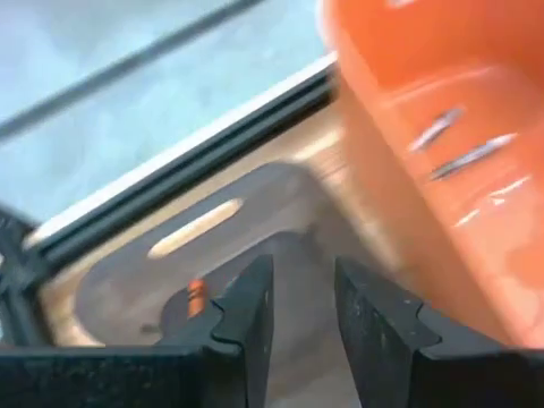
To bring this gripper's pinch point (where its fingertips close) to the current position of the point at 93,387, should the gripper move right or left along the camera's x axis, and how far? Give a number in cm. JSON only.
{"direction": "left", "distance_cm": 2.8}

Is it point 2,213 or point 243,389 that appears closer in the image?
point 243,389

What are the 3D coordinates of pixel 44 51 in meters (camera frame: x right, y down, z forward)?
(-0.958, -0.643, 1.538)

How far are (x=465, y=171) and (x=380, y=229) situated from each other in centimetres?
7.6

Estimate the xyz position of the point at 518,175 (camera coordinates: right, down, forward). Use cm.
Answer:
(17.4, -2.0, 25.8)

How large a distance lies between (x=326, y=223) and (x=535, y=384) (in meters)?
0.224

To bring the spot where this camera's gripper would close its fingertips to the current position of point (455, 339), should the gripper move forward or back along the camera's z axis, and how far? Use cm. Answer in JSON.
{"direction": "back", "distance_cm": 4.9}

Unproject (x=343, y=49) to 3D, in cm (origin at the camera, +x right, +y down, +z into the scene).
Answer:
(3.4, -7.2, 17.2)

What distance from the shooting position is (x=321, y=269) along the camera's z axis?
249mm

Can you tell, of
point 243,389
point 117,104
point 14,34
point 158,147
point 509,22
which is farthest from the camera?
point 14,34

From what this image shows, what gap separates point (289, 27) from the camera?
144.5 centimetres

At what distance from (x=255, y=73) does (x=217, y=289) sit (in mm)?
1246

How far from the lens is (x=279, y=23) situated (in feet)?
4.796

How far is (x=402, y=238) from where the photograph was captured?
226 mm

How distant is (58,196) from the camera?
1236 mm

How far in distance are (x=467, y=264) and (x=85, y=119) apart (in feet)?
4.886

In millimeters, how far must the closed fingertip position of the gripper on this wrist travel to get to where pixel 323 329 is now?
140

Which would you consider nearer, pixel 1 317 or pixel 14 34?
pixel 1 317

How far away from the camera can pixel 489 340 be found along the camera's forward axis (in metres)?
0.061

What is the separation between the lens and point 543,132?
268mm

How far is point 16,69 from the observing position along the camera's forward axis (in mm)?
1511

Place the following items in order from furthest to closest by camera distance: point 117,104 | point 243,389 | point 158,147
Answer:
point 117,104, point 158,147, point 243,389

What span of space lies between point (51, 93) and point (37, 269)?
147.1cm

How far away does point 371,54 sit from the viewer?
247 mm

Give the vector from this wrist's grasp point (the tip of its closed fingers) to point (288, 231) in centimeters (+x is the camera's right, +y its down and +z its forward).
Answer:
(0.2, 0.0, 15.1)

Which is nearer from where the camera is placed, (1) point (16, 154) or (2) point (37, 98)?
(1) point (16, 154)

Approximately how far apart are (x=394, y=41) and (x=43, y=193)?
1.324 m
